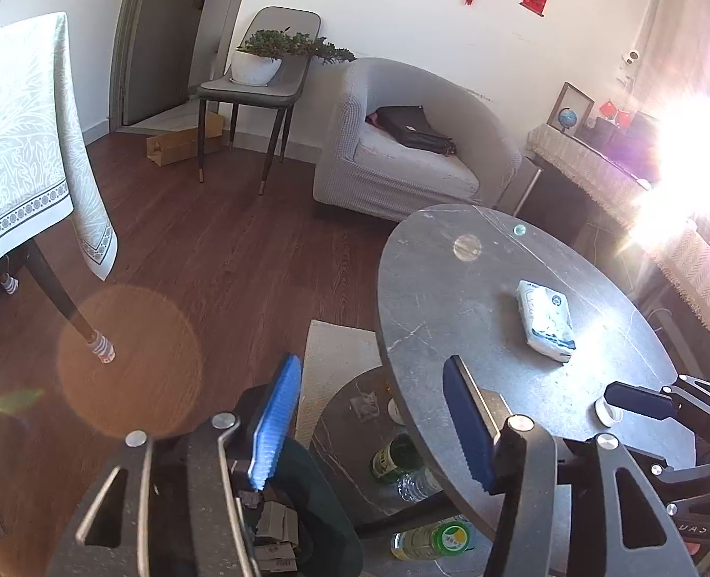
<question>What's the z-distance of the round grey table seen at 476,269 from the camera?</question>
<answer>Approximately 290 mm.</answer>
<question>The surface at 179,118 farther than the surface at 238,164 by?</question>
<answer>Approximately 345 mm.</answer>
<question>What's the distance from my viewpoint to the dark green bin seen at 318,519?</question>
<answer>Approximately 406 mm.</answer>
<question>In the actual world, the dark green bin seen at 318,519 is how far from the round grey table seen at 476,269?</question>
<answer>Approximately 449 mm.</answer>
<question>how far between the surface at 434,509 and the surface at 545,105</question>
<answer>Approximately 1880 mm.</answer>
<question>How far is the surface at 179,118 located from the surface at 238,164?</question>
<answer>Approximately 971 mm.</answer>
